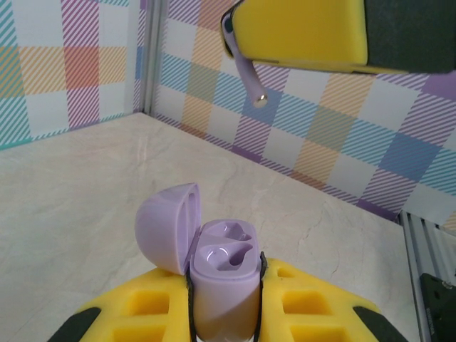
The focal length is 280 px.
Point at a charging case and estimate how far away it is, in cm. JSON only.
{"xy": [222, 281], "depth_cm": 6.8}
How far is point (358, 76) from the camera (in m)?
0.588
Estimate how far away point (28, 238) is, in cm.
35.0
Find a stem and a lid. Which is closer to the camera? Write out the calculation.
Stem: at (245, 71), depth ≈ 9.7 cm
Lid: at (167, 224), depth ≈ 7.0 cm
Comparison: 7.0 < 9.7
Answer: lid
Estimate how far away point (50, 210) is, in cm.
39.9
